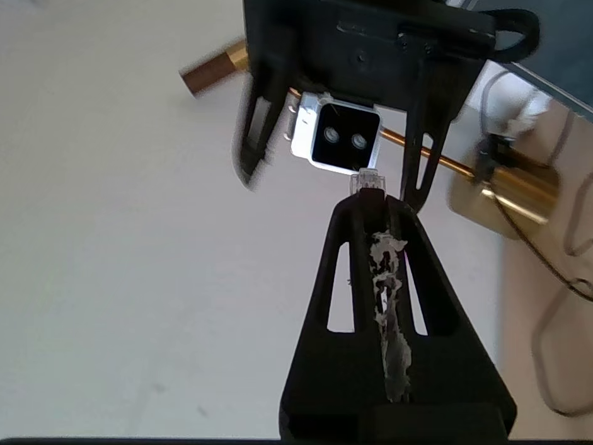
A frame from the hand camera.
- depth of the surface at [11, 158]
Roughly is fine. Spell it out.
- Fifty-one centimetres.
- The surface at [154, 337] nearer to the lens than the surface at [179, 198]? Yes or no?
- Yes.
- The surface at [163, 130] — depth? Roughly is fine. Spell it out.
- Fifty-seven centimetres.
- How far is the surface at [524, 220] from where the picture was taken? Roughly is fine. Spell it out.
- Fifty-five centimetres.
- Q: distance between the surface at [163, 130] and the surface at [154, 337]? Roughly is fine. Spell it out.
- Twenty-eight centimetres.
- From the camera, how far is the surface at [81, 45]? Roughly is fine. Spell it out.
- Sixty centimetres.
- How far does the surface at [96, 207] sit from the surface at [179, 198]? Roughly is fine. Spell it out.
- Nine centimetres.
